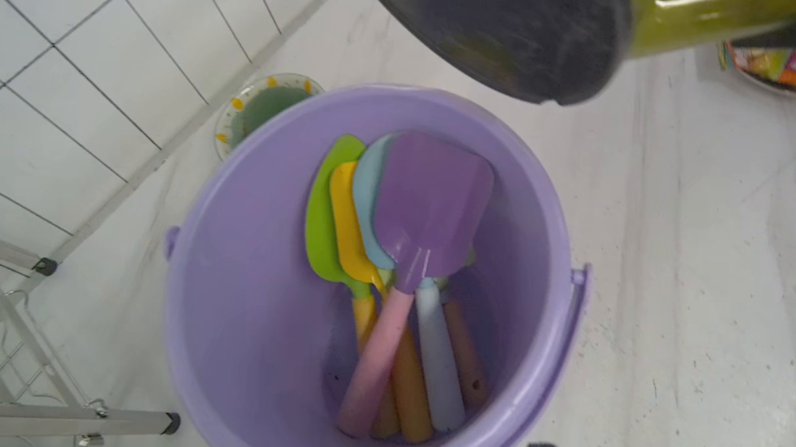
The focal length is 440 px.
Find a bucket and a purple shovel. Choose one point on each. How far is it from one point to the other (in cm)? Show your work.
Bucket: pixel (259, 323), depth ~ 28.0 cm
Purple shovel: pixel (439, 182), depth ~ 26.7 cm
Gap across the image ~ 14.1 cm
Depth gap = 28.0 - 26.7 = 1.3 cm
Straight-line distance = sqrt(gap across the image**2 + depth gap**2) = sqrt(14.1**2 + 1.3**2) = 14.2 cm
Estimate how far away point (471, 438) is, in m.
0.18
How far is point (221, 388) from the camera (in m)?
0.23
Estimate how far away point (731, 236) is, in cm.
38.0
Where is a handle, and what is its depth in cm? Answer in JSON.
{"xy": [360, 403], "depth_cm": 29.9}
